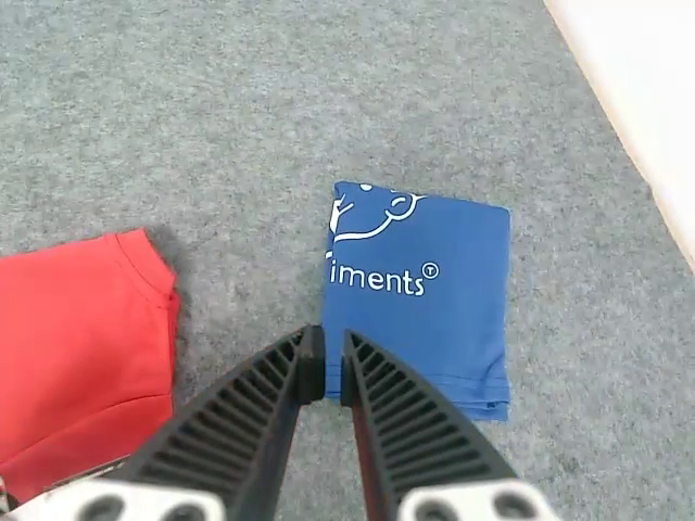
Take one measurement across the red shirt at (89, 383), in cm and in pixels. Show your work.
Actual size ≈ 14.4 cm
Edges: (89, 240), (89, 468)
Apparent size = 468 − 240 = 228 px
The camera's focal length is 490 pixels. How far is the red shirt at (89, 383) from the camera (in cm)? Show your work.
Distance from the camera = focal length × actual size ÷ apparent size = 490 × 14.4 ÷ 228 = 30.9 cm
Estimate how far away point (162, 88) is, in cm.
40.4
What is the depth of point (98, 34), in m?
0.41
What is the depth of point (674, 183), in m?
0.47
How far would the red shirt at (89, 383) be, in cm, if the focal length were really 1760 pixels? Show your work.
Distance from the camera = focal length × actual size ÷ apparent size = 1760 × 14.4 ÷ 228 = 111.2 cm
